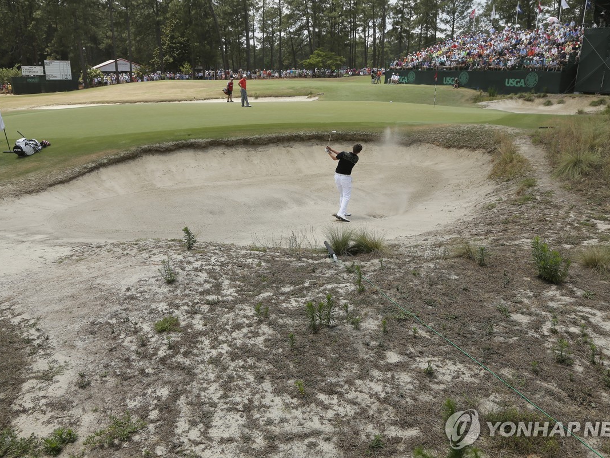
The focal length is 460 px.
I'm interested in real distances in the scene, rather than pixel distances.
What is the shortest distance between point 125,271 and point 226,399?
3.29 m

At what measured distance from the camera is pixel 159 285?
6.46m

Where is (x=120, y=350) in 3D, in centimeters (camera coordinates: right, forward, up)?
(-208, 521, -137)

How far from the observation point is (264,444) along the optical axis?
4047 mm

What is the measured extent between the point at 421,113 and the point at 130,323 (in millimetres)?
20798

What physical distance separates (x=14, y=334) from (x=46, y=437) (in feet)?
6.14

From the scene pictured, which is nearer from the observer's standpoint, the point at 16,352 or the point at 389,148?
the point at 16,352

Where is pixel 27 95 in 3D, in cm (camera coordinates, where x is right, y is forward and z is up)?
(-3096, 5140, 1488)

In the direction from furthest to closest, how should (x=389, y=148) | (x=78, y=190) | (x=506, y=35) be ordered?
(x=506, y=35) > (x=389, y=148) > (x=78, y=190)

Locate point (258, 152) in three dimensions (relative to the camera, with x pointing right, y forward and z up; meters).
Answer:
(-1.80, 17.63, 2.94)

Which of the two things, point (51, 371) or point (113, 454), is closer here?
point (113, 454)

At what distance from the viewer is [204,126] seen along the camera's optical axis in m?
19.1

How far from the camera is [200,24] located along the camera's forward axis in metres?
75.3

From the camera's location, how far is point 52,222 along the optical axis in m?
11.6

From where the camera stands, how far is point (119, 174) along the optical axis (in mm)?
15239

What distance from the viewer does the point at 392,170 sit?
17168 mm

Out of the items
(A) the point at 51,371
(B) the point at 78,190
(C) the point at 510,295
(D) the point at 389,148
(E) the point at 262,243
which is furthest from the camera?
(D) the point at 389,148

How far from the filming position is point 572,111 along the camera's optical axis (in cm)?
2897

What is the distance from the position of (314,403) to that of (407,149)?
15.1 metres

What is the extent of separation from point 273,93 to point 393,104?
13169mm

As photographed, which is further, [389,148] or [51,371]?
[389,148]

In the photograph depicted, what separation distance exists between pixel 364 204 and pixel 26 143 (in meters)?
11.5

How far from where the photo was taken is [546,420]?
13.4 ft
